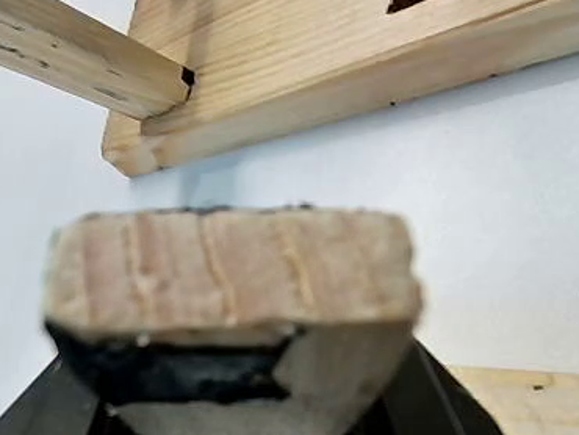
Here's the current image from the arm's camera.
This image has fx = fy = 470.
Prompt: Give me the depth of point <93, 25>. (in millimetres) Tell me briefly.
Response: It's 198 mm away.

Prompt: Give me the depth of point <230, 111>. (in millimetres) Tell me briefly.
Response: It's 217 mm away.

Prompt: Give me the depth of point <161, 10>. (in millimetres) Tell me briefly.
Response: It's 277 mm away.

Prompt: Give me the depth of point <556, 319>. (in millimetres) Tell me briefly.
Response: It's 141 mm away.

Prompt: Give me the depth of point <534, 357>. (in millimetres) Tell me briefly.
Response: It's 139 mm away.

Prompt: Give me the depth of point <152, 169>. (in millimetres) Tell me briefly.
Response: It's 264 mm away.

